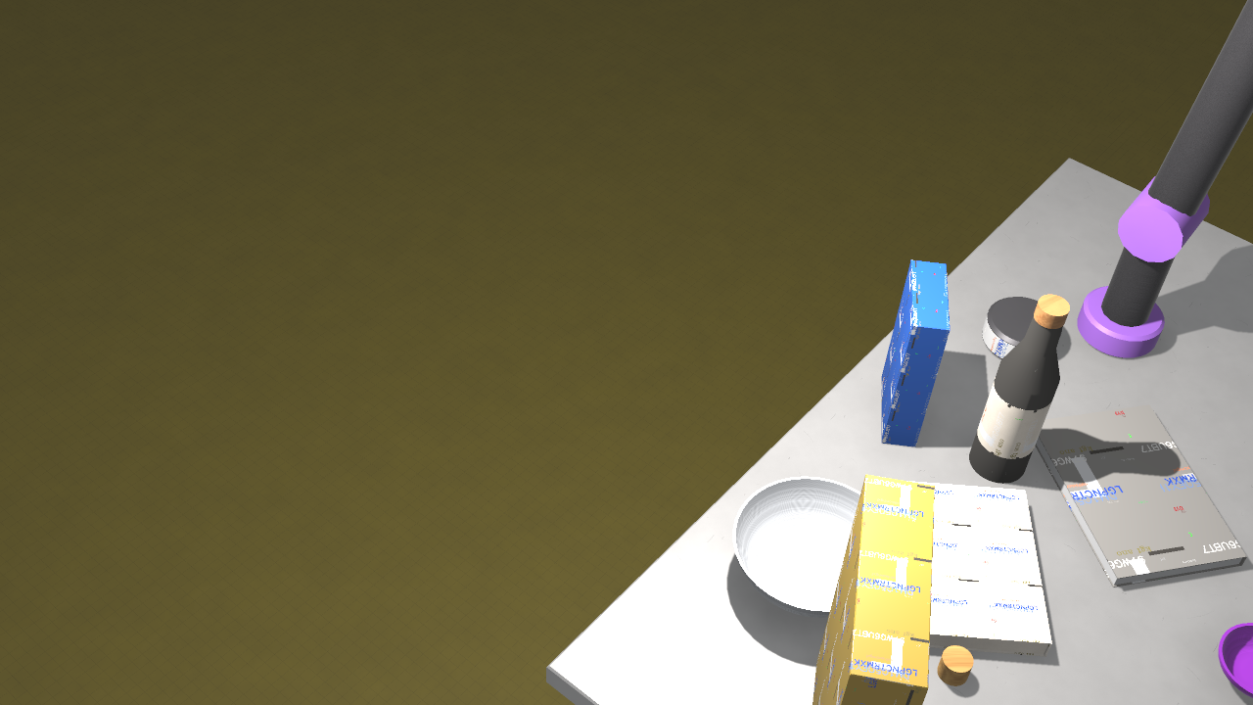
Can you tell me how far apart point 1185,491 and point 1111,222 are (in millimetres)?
451

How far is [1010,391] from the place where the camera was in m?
1.376

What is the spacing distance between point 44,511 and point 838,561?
1.545m

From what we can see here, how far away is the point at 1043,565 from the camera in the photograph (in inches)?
54.83

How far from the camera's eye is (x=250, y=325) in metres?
2.686

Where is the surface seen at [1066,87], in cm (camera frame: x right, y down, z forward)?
(106.5, -64.1, 336.8)

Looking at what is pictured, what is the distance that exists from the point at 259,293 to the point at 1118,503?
1.823 m

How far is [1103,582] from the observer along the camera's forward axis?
138.2 cm

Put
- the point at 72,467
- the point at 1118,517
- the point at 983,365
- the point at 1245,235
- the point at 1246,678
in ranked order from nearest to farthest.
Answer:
the point at 1246,678 < the point at 1118,517 < the point at 983,365 < the point at 72,467 < the point at 1245,235

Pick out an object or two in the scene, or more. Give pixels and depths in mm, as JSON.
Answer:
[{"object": "cylinder", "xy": [954, 665], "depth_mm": 1280}, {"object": "box", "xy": [881, 601], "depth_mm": 1019}]

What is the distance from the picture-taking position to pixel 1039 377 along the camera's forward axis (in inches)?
53.45

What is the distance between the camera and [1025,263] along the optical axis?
171.1 cm

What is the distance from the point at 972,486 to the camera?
4.694 feet

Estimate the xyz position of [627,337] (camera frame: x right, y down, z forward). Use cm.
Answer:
(0.3, -3.0, 270.8)

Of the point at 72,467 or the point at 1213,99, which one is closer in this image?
the point at 1213,99

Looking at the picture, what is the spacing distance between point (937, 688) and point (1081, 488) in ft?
0.969

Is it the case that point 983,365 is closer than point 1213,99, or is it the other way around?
point 1213,99

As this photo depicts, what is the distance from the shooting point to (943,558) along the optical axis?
1365 mm
